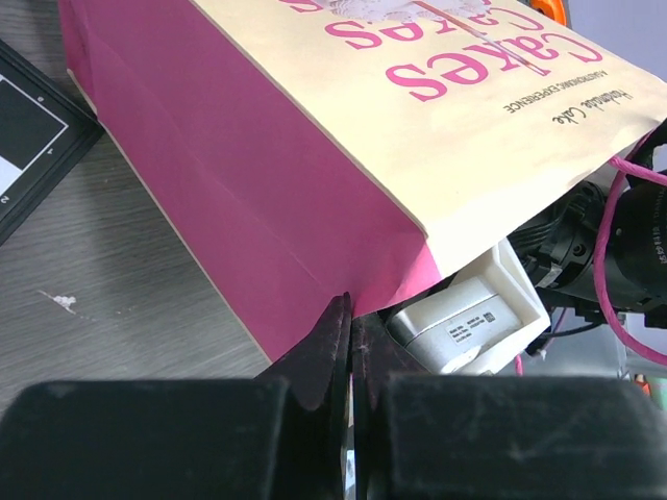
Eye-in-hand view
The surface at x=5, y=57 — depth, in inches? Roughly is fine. 10 in
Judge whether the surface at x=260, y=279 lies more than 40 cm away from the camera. No
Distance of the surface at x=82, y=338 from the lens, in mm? 286 mm
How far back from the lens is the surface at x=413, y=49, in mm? 163 mm
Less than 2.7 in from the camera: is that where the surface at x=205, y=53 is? No
